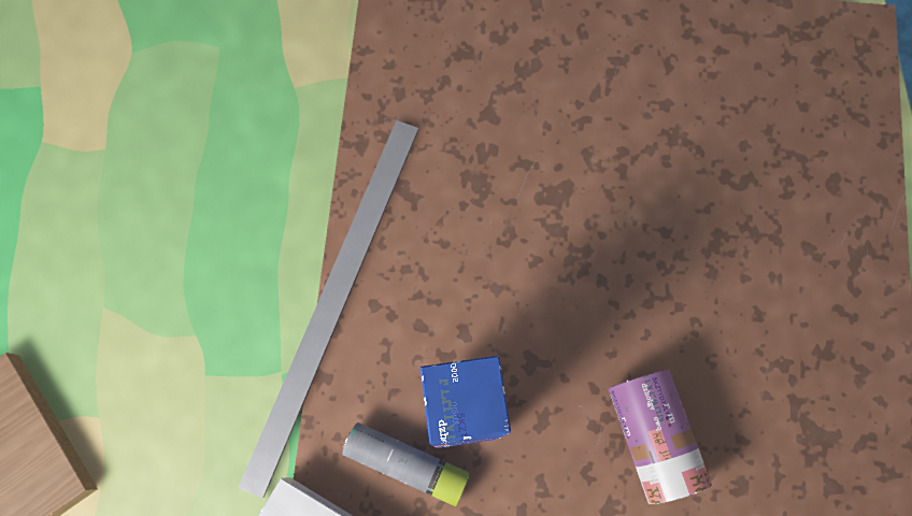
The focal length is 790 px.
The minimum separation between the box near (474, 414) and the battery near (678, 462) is 61 mm.
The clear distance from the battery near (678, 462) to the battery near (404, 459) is 82 mm.
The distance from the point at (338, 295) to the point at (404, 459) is 98 mm.
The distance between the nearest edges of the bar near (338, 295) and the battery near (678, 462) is 150 mm.
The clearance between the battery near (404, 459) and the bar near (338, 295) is 30 mm.
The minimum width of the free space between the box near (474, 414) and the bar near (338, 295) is 61 mm.
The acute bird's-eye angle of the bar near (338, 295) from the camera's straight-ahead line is 21 degrees.
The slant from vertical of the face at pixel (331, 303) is 90 degrees.
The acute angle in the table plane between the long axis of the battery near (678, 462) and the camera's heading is 17 degrees.
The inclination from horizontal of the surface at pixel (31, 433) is 0 degrees.
